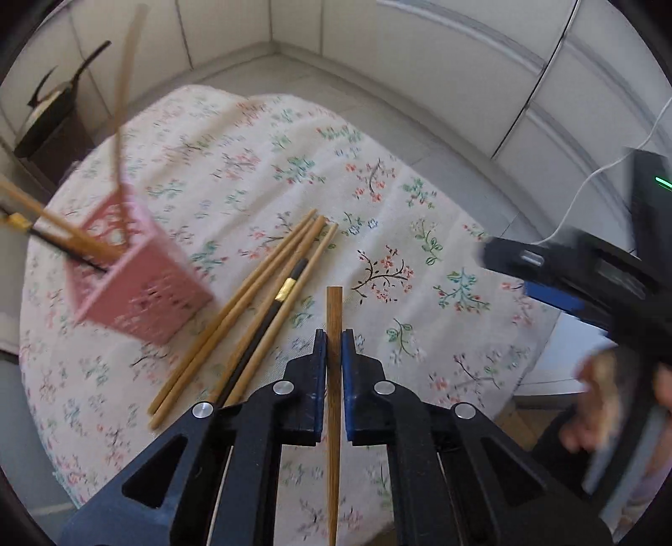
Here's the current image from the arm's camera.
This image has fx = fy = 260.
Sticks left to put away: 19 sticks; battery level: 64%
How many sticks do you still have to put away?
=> 19 sticks
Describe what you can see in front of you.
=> A table covered with a white flower-patterned cloth has several thin sticks lying on it, and a pink container with more sticks in it lies to the left. One wooden stick is between the black jaws of my gripper. On the right, someone's hand is near another black device, and pale panels fill the background.
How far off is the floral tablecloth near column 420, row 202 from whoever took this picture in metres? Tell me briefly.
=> Its depth is about 0.245 m.
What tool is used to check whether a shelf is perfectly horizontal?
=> A spirit level
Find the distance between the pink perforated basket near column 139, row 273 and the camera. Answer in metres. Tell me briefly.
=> Somewhere near 0.114 m.
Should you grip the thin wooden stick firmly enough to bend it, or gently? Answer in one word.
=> Gently
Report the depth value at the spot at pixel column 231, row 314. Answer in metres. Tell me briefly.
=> Depth: 0.190 m.
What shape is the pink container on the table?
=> It is an open-topped container with flat, angled sides that narrow towards the base.
